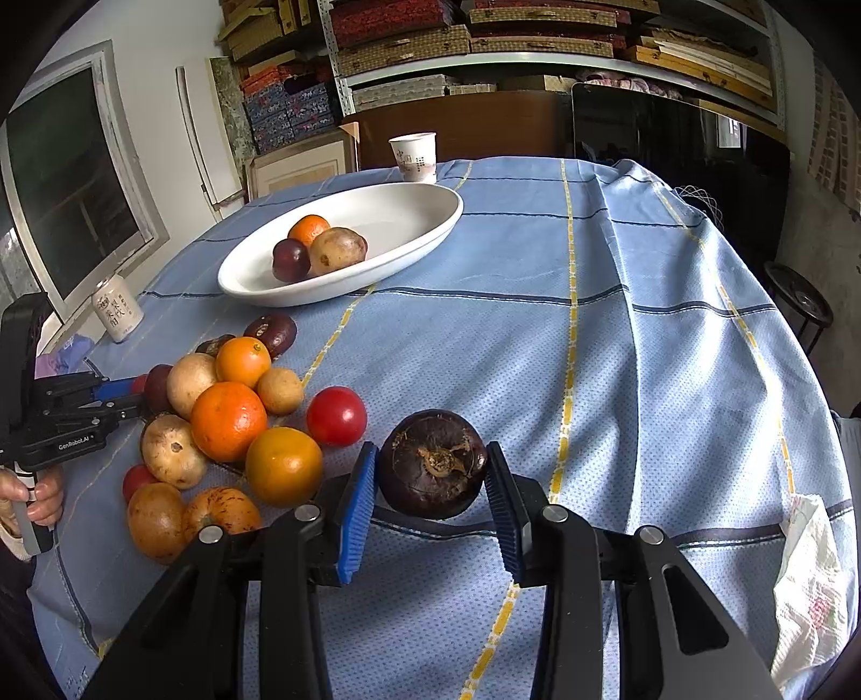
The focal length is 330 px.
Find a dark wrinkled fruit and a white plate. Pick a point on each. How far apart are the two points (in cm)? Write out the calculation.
Dark wrinkled fruit: at (435, 455), depth ≈ 11.1 cm
White plate: at (402, 219), depth ≈ 35.0 cm
Gap in the image plane ≈ 20.1 cm
Depth gap = 35.0 - 11.1 = 23.9 cm
Distance = √(gap in the image plane² + depth gap²) = √(20.1² + 23.9²) = 31.2 cm
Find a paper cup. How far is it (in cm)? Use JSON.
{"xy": [414, 149], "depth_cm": 41.7}
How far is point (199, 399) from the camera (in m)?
0.148
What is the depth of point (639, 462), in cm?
12.5
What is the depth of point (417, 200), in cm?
35.2
